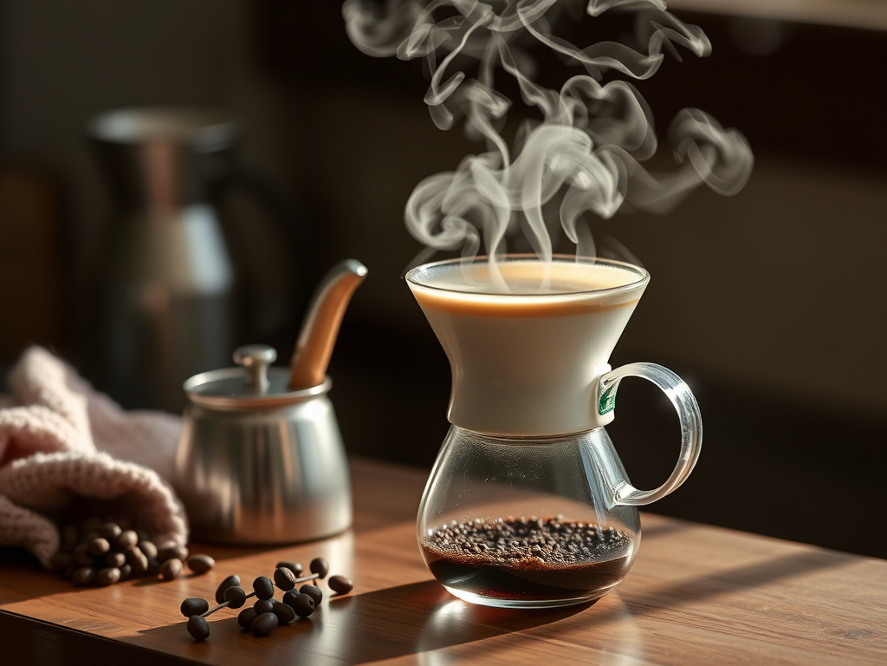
Prompt: Tell me the distance between the camera and the stainless steel pot at 262,456.
Response: About 34.8 inches.

Prompt: Which object, the blurred metal thermos or the glass rim, has more distance to the camera?
Response: The blurred metal thermos.

Prompt: Compare the depth of the metal pot lid and the glass coffee pot at 537,431. Which is farther?
Response: The metal pot lid.

Prompt: From the stainless steel pot at 262,456, how far is the metal pot lid at 249,383?
Response: About 1.7 inches.

Prompt: Please compare point 760,433 and the pile of coffee beans at 266,600 and say which is nearer to the camera.
Response: The pile of coffee beans at 266,600.

Prompt: How far into the scene is point 284,458, counting from the camera?
Response: About 35.0 inches.

